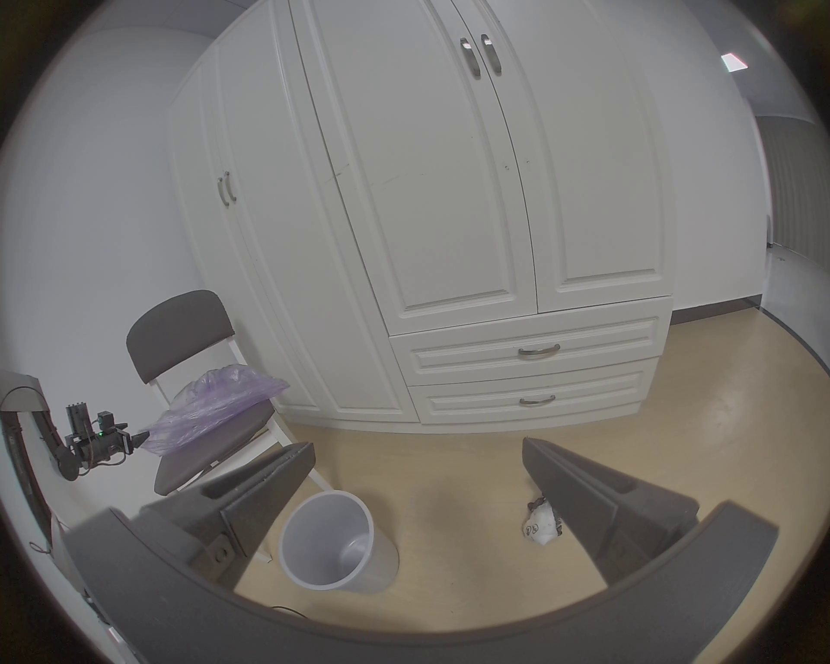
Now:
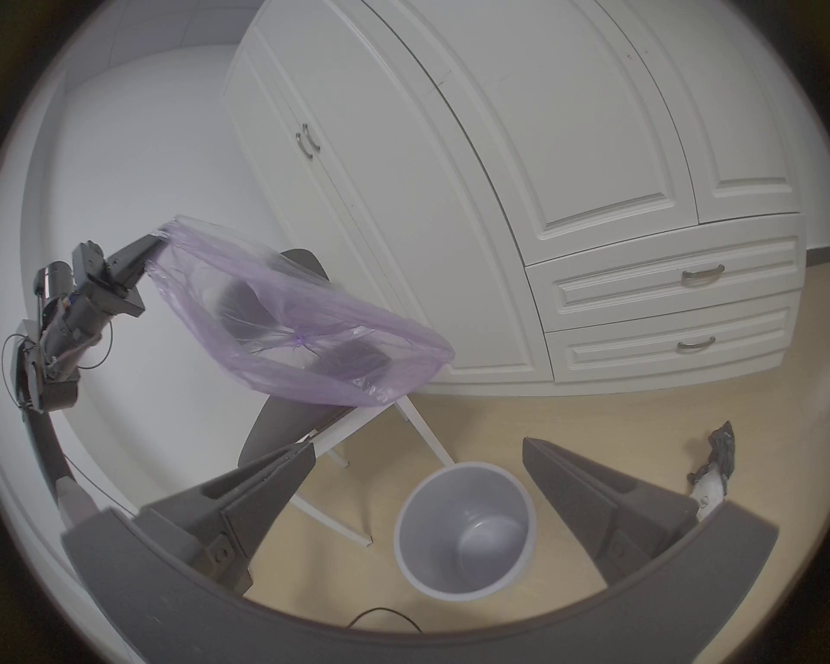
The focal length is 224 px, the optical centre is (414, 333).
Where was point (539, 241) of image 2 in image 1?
[400, 319]
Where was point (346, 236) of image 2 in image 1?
[249, 283]
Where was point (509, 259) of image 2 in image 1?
[377, 329]
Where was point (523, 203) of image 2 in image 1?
[388, 289]
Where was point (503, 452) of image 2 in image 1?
[377, 480]
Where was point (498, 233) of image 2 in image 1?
[369, 308]
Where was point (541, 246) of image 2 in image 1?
[401, 323]
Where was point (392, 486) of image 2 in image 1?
[286, 511]
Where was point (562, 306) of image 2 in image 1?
[419, 368]
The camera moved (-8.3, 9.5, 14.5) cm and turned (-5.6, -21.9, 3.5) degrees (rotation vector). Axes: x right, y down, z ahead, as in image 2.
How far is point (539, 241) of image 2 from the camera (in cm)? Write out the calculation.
Match in image 1: (400, 319)
Lens distortion: too large to triangulate
Depth by eye ~ 42.0 cm
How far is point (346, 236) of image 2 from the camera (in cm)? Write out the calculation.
Match in image 1: (249, 283)
Lens distortion: too large to triangulate
Depth by eye ~ 68.2 cm
